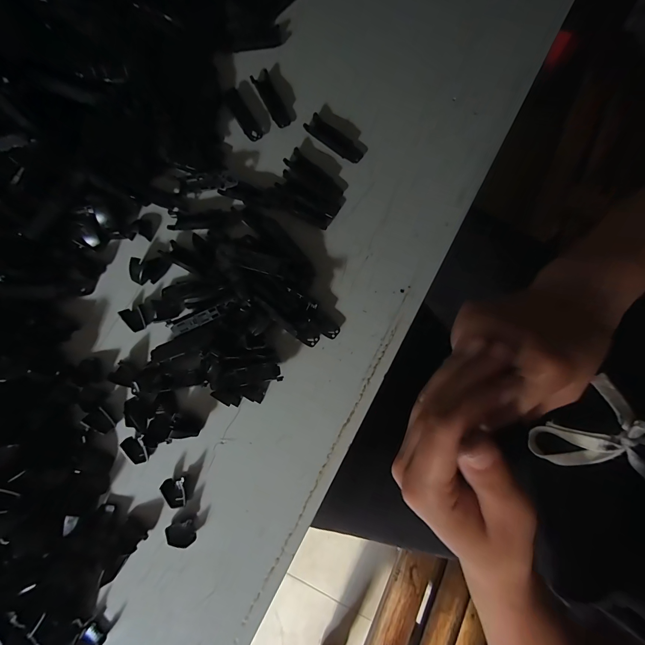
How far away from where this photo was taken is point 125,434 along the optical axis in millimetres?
271

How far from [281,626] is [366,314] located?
0.849 m

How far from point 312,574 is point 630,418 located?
762mm

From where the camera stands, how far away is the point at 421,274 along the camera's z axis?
11.66 inches

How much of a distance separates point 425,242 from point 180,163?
0.247m

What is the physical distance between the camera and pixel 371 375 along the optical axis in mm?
280

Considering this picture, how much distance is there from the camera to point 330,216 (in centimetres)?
30.2

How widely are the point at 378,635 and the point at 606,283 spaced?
559mm

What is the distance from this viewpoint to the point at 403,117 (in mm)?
326

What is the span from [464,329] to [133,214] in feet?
1.010

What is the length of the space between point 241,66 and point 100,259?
9.79 inches

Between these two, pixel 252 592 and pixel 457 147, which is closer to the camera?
pixel 252 592

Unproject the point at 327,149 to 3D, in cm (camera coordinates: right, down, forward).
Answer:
(0.5, -17.1, 31.9)

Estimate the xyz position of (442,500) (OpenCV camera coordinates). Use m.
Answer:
(0.057, 0.085, 0.154)

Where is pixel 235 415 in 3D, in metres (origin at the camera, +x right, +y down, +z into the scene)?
(-0.074, 0.079, 0.275)

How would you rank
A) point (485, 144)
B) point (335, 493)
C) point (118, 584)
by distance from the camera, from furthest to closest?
1. point (335, 493)
2. point (485, 144)
3. point (118, 584)

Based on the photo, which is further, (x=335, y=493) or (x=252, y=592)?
(x=335, y=493)

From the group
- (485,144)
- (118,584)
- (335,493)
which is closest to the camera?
(118,584)

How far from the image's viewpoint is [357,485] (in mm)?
421

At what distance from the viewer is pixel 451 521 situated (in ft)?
0.508

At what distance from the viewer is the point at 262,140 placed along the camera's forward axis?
321 millimetres

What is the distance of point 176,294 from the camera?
0.951 ft
